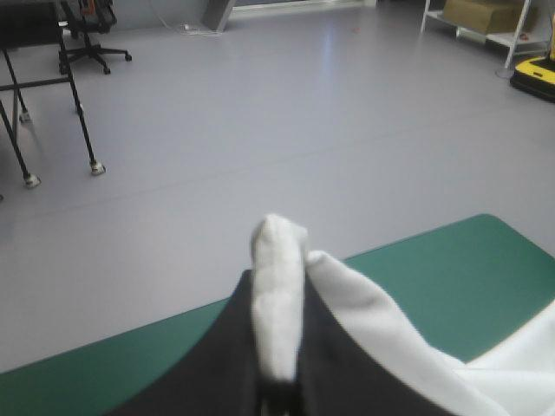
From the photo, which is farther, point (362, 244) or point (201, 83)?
point (201, 83)

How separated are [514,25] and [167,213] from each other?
13.286ft

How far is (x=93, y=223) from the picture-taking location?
6.663 feet

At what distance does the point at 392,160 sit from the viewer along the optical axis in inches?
99.55

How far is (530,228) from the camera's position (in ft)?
6.710

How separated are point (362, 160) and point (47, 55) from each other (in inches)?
124.39

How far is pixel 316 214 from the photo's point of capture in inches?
81.87

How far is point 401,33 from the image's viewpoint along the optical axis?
481.3 centimetres

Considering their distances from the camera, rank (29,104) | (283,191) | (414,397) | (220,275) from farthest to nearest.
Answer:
(29,104) > (283,191) > (220,275) > (414,397)

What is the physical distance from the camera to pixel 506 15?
4.229m

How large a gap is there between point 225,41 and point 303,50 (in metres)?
0.851

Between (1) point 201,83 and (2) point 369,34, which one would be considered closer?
(1) point 201,83

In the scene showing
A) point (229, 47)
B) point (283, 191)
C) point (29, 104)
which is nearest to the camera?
point (283, 191)

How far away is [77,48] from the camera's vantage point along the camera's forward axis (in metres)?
3.817

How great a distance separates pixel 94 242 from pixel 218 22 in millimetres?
3461

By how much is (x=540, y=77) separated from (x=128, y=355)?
3.812 m

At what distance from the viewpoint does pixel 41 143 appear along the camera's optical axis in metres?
2.669

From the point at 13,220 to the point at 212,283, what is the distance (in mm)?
1074

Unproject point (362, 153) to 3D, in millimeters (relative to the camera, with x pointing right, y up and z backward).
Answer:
(535, 198, -2586)

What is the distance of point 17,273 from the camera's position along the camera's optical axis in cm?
176.3

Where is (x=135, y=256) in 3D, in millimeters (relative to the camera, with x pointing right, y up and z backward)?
(-591, -297, -1839)

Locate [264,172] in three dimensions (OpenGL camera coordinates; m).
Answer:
(-0.052, 0.082, -2.388)

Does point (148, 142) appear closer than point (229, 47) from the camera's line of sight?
Yes
